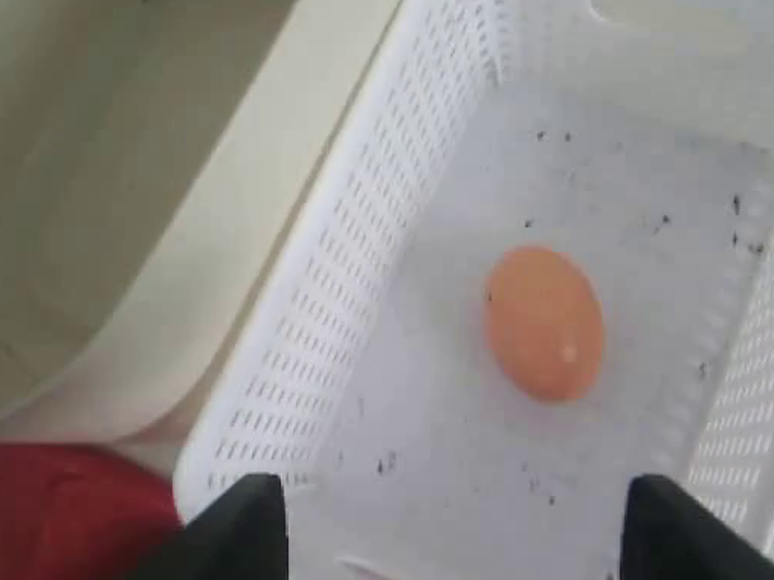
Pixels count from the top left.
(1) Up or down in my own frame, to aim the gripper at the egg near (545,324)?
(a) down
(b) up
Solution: (a) down
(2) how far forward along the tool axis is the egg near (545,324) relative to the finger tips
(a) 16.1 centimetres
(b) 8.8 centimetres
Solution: (a) 16.1 centimetres
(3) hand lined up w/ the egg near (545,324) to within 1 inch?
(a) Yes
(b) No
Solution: (b) No
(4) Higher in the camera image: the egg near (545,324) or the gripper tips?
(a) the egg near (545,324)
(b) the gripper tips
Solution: (a) the egg near (545,324)
